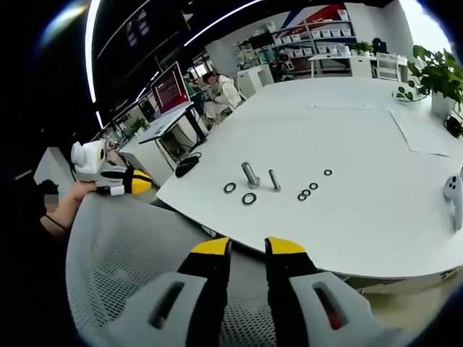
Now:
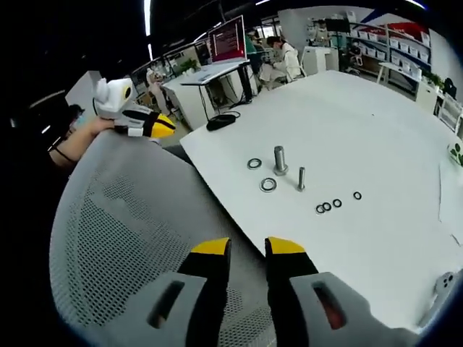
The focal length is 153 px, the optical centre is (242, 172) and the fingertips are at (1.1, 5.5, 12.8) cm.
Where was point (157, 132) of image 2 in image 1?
[137, 187]
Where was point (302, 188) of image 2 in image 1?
[278, 188]
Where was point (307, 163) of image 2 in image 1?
[274, 167]
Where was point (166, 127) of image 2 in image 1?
[144, 181]
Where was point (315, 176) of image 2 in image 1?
[284, 174]
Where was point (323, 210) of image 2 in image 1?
[304, 196]
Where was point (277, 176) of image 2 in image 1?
[253, 189]
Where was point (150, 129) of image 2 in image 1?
[130, 186]
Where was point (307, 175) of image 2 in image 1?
[277, 175]
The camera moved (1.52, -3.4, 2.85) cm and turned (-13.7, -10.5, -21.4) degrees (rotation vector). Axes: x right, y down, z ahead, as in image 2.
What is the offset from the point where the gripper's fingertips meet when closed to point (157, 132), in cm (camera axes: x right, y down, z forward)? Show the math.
Match in image 1: (137, 187)
Lens distortion: too large to triangulate
Estimated depth: about 26.5 cm
Right of the camera: about -17.0 cm
Down from the camera: about -7.9 cm
Offset = (right, down, depth) - fingertips = (-17.0, -7.9, 26.5) - (1.1, 5.5, 12.8) = (-18.1, -13.4, 13.7) cm
Between the fingers? no
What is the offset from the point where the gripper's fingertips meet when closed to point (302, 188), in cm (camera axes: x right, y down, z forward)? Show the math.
Match in image 1: (278, 188)
Lens distortion: small
Corrected for the turn = (278, 188) rotated by (13.7, 10.5, 21.4) degrees = (306, 170)
Shift in y = 170 - 188 = -18 px
Pixels from centre = 170 - 172 = -2 px
Depth = (focal length * move down - pixels from centre * move ahead) / shift = (153 * (-3.4) - (-2) * 2.85) / (-18) = (-520.2 - (-5.7)) / (-18) = -514.5 / (-18) = 28.6 cm
Right of the camera: about 11.8 cm
Down from the camera: about 3.2 cm
Offset = (right, down, depth) - fingertips = (11.8, 3.2, 28.6) - (1.1, 5.5, 12.8) = (10.7, -2.3, 15.8) cm
Between the fingers? no
